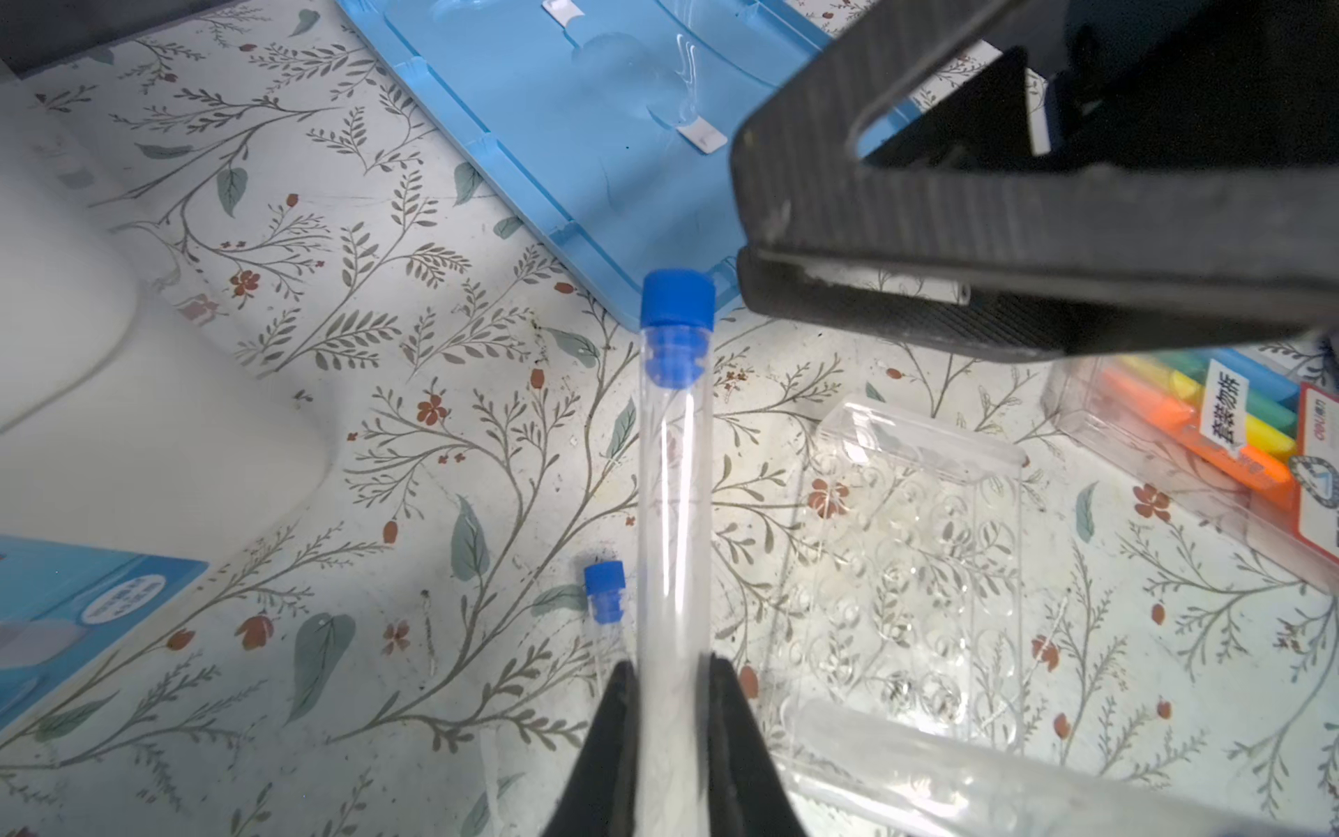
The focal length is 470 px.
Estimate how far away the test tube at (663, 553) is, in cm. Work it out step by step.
Real size ≈ 1.4 cm
Edge pixels: (639, 553), (710, 554)
Size in pixels = √((710 - 639)² + (554 - 553)²) = 71 px
Depth = focal length × real size / size in pixels = 470 × 1.4 / 71 = 9.3 cm
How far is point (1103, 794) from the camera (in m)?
0.179
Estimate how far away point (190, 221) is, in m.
0.235
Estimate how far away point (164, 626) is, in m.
0.169
